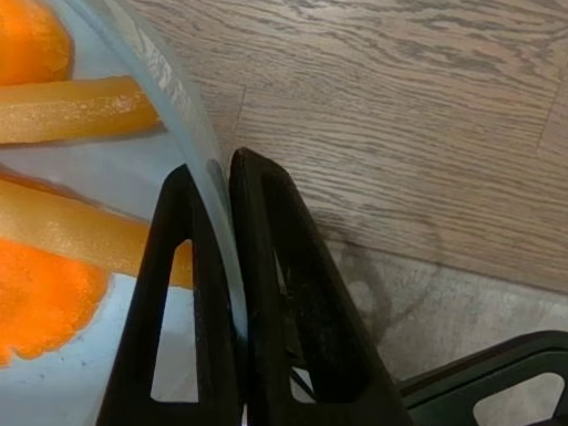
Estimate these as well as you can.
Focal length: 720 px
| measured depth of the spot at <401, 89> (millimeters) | 773 |
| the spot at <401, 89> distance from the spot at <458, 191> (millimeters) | 131 |
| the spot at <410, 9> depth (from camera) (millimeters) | 746 |
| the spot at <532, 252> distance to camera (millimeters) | 840 |
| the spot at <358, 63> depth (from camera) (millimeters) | 761 |
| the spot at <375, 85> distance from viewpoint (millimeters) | 770 |
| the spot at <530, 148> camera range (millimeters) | 802 |
